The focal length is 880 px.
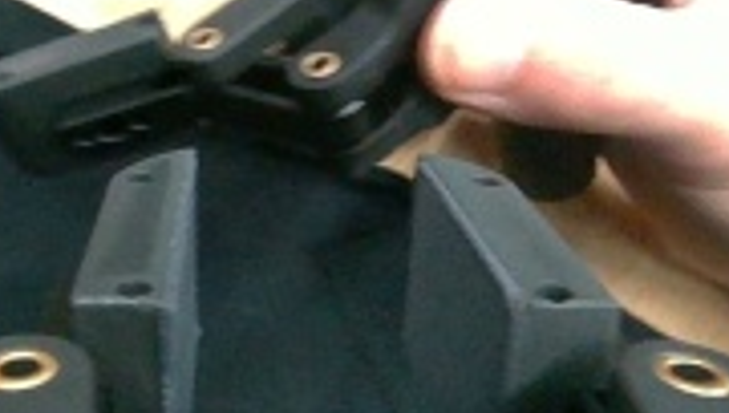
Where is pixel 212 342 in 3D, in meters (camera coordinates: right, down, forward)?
(-0.031, 0.028, 0.179)

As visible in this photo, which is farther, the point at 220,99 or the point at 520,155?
the point at 520,155

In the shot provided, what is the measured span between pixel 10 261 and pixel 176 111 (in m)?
0.054

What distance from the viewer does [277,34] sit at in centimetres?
14.1

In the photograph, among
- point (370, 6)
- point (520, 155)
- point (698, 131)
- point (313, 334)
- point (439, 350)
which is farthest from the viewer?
point (520, 155)

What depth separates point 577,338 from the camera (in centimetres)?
7.7

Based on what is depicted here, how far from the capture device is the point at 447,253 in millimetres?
93

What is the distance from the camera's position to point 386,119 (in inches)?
5.68

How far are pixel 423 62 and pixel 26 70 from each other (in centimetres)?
6.6

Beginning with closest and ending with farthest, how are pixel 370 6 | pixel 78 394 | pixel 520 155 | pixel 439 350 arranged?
1. pixel 78 394
2. pixel 439 350
3. pixel 370 6
4. pixel 520 155

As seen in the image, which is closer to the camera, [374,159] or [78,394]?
[78,394]

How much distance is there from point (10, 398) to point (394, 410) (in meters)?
0.129

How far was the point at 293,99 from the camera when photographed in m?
0.135

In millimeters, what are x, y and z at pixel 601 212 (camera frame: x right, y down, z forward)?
(61, 1, 249)

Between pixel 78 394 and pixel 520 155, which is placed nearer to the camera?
pixel 78 394

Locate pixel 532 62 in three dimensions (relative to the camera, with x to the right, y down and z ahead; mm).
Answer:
(25, -22, 140)

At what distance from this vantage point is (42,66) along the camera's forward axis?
0.462 ft

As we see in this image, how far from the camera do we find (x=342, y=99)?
13.2cm

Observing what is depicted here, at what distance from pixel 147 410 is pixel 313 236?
0.131 metres

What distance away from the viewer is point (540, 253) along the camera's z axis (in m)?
0.085

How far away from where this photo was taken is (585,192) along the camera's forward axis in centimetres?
25.0
